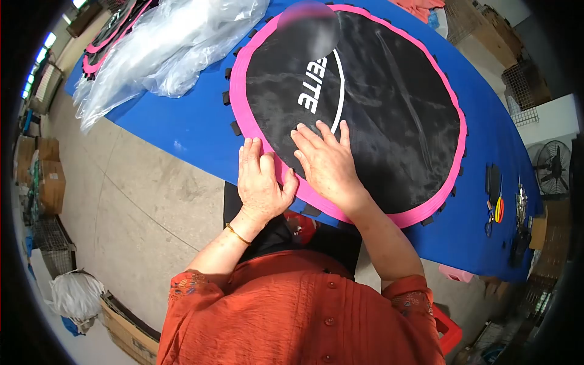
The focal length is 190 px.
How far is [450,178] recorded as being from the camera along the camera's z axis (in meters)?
0.42

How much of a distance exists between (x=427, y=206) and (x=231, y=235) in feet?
1.50

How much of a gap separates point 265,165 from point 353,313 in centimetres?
27.8

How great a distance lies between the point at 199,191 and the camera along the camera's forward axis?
1058mm

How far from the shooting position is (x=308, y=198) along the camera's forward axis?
1.243 feet

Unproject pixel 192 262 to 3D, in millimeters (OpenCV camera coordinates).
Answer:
(-215, 165, 309)

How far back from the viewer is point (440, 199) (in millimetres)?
398

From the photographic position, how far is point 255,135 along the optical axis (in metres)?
0.37

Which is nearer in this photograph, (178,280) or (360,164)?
(178,280)

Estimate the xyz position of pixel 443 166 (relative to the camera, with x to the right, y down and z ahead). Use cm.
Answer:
(41.9, -4.2, 42.2)

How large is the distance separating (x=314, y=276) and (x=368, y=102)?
39.5cm

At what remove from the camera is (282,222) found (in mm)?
578

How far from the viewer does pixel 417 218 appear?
37.5cm

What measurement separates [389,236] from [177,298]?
387 mm

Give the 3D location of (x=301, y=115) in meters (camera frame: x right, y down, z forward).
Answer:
(0.005, -0.143, 0.394)

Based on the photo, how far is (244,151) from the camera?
360 millimetres

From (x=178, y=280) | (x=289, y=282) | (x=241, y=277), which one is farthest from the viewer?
(x=241, y=277)

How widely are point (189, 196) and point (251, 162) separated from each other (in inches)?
37.07

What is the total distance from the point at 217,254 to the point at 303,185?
22.2cm

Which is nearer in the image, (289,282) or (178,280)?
(289,282)

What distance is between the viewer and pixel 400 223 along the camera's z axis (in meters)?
0.38

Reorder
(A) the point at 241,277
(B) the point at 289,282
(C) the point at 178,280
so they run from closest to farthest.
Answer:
1. (B) the point at 289,282
2. (C) the point at 178,280
3. (A) the point at 241,277
